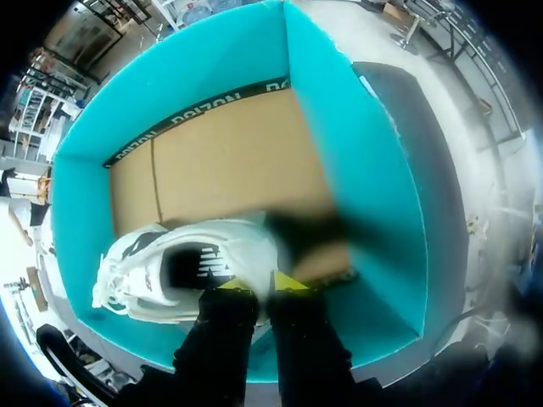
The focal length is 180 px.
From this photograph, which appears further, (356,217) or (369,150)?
(356,217)

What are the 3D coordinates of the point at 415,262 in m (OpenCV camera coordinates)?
(0.080, 0.031, 0.067)

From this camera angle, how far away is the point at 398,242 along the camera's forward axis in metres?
0.09

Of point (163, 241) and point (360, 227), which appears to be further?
point (360, 227)

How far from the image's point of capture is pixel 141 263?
12.6 cm

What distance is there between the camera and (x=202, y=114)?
24.0 cm

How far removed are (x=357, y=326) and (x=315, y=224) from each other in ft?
0.43

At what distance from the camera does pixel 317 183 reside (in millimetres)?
213

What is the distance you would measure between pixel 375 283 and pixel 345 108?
0.15m

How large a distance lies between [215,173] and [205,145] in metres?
0.05

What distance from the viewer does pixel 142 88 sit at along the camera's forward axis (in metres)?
0.14

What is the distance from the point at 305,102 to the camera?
0.618 feet

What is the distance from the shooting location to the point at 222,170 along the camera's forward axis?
23.2 cm

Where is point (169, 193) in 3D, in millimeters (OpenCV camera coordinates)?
(-147, -18, 244)

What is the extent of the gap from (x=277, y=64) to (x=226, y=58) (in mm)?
66

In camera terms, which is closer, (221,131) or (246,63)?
(246,63)

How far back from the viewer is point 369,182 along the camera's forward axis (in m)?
0.11

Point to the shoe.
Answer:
(169, 272)
